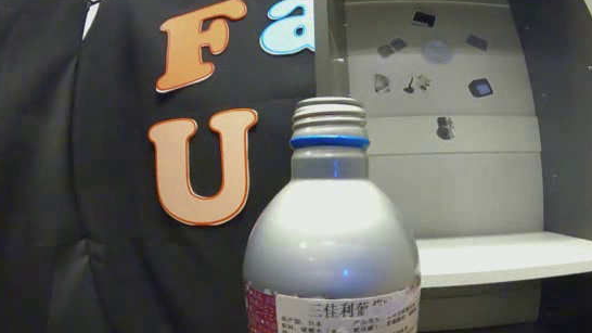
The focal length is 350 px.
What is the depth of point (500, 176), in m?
0.59
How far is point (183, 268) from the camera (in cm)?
84.6
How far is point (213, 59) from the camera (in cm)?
83.5
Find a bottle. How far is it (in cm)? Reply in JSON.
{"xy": [331, 260], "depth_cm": 9.6}
